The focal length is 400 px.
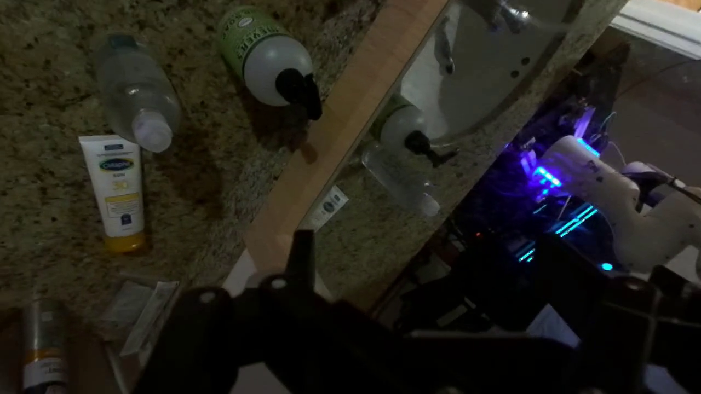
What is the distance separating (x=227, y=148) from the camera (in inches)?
21.43

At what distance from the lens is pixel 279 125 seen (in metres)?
0.560

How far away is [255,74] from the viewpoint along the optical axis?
1.209 feet

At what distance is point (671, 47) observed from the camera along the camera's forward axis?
3.672 feet

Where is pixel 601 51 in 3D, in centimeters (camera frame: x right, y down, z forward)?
(58.8, -34.5, 94.4)

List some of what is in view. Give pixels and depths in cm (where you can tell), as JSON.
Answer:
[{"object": "green-label soap pump bottle", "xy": [274, 65], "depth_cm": 36.2}, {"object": "clear bottle", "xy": [139, 92]}]

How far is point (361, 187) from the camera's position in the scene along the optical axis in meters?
0.746

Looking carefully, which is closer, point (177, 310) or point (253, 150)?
point (177, 310)

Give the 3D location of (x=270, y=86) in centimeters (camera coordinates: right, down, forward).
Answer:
(-7.5, -10.5, 37.6)

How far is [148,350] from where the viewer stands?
0.747 m

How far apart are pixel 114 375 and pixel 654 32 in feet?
5.012

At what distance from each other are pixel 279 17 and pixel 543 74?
58.3 cm

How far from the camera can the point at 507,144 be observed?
911mm

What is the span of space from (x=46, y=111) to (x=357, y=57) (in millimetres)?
341

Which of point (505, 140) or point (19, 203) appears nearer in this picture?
point (19, 203)

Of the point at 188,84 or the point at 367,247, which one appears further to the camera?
the point at 367,247

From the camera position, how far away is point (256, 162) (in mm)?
583

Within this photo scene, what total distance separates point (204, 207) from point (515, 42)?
1.935 ft
